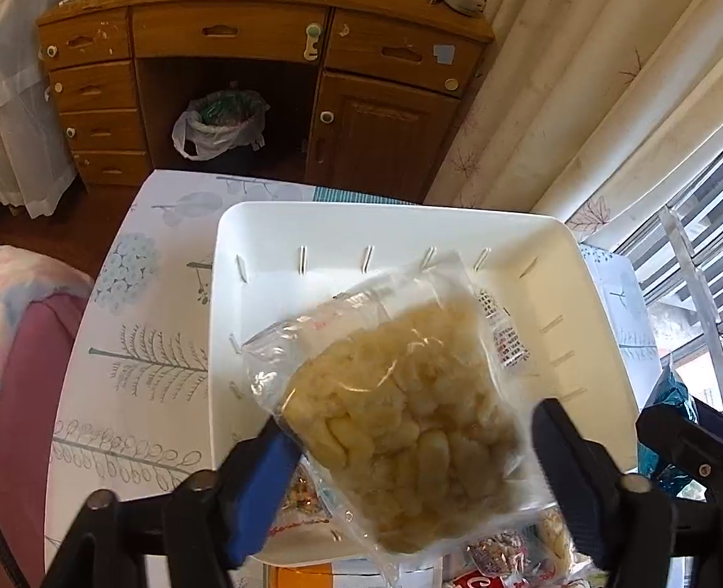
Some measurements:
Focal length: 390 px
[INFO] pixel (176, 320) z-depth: 31.8 cm
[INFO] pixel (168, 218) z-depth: 36.8 cm
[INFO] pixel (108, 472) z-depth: 24.1 cm
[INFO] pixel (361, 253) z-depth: 35.2 cm
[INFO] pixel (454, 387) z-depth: 9.2 cm
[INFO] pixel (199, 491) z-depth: 7.2 cm
